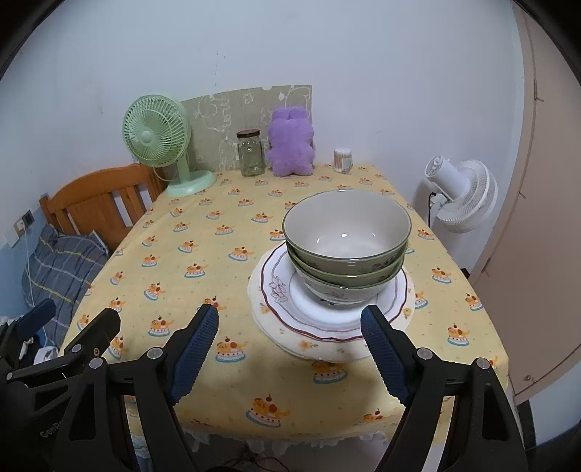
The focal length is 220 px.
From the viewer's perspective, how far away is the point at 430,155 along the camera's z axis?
2.282 ft

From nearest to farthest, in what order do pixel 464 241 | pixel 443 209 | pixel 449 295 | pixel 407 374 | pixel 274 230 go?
1. pixel 407 374
2. pixel 449 295
3. pixel 274 230
4. pixel 443 209
5. pixel 464 241

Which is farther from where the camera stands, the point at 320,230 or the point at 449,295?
the point at 449,295

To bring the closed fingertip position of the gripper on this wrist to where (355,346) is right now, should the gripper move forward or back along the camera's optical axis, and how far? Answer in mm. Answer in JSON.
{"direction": "forward", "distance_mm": 66}

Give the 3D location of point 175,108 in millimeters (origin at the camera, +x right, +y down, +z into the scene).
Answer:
(-276, -342, 413)

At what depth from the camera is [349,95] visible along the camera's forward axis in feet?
1.908

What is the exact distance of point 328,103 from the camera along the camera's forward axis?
0.602 metres

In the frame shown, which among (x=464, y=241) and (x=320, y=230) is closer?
(x=320, y=230)

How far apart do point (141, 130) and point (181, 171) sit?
20.7cm

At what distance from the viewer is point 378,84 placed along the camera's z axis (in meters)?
0.547

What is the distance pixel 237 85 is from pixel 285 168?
0.324 m

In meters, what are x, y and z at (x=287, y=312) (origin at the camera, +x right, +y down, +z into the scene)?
(-0.002, 0.067, 0.228)

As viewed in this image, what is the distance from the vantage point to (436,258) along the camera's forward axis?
0.344m

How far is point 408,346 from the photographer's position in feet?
0.249

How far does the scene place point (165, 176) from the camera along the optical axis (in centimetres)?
73.3

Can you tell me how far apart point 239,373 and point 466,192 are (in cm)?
80.2

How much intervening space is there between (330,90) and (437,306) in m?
0.667

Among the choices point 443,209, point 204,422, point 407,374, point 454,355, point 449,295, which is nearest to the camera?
point 407,374

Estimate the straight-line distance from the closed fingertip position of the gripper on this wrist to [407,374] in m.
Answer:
0.078

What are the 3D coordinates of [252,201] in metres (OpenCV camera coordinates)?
(-0.088, -0.115, 0.530)

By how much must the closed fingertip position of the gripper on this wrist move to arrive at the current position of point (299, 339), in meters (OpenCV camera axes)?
(0.010, 0.053, 0.078)

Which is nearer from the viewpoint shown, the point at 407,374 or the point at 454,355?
the point at 407,374

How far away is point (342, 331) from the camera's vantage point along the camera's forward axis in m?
0.205

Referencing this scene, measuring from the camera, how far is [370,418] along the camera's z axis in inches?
6.67

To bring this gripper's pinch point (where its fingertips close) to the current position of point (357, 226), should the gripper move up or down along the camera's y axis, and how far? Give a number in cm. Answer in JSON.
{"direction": "up", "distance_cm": 6.3}

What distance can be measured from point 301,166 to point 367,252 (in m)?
0.452

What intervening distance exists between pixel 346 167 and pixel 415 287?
46.9 centimetres
